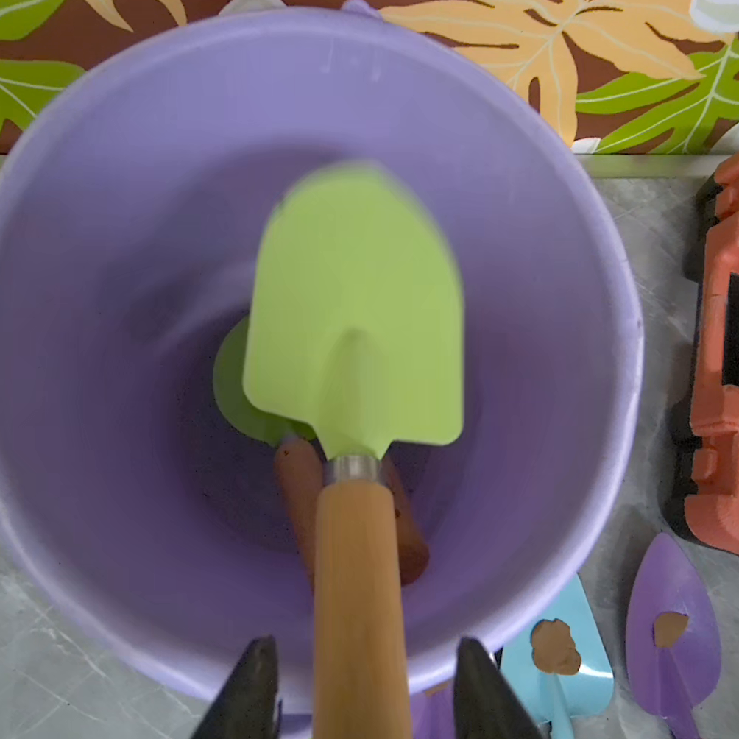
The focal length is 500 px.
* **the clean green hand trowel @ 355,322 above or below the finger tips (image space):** above
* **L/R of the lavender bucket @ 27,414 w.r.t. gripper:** left
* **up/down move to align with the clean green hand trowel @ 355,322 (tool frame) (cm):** up 3
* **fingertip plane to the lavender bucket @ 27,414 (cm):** 6
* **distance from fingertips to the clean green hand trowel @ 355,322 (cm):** 10
